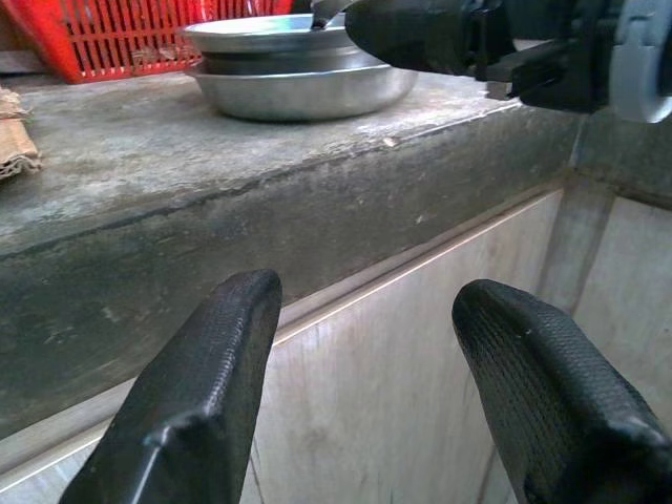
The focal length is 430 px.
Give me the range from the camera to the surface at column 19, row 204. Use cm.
16.9cm

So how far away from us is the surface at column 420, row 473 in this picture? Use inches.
18.2in

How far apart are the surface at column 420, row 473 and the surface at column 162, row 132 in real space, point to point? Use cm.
42.4cm

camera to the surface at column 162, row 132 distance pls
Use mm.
253mm

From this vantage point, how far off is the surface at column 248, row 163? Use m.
0.201m

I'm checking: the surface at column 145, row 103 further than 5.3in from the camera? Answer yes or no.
yes

